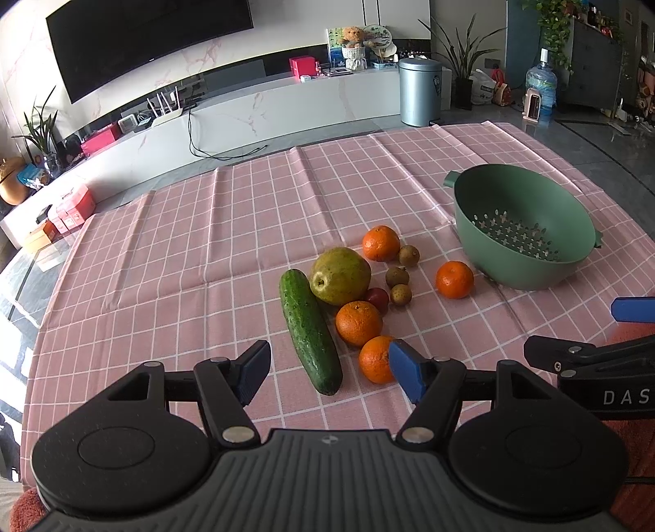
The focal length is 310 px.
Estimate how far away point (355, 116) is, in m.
1.684
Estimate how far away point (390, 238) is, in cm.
35.4
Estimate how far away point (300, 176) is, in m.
0.536
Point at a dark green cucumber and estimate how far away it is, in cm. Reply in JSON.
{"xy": [317, 353], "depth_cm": 26.9}
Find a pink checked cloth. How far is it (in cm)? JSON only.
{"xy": [171, 278], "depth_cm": 39.8}
